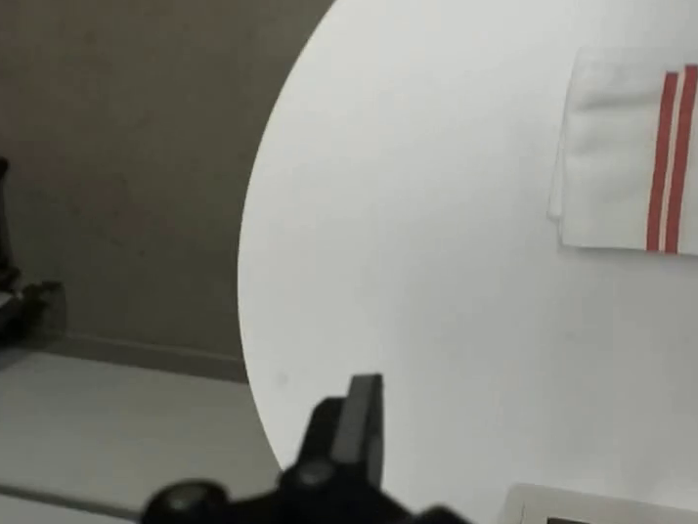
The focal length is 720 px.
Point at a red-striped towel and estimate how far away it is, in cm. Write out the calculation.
Location: (686, 138)
Edges: (676, 253), (693, 64)
Size in the image = sqrt((693 - 676)^2 + (253 - 64)^2) = 190 px
Physical size ≈ 14.8 cm
Distance from the camera = focal length * physical size / size in the image = 720 * 14.8 / 190 = 56.1 cm
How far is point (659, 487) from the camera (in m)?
0.732
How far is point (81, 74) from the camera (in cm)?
151.0
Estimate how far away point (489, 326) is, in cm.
70.3
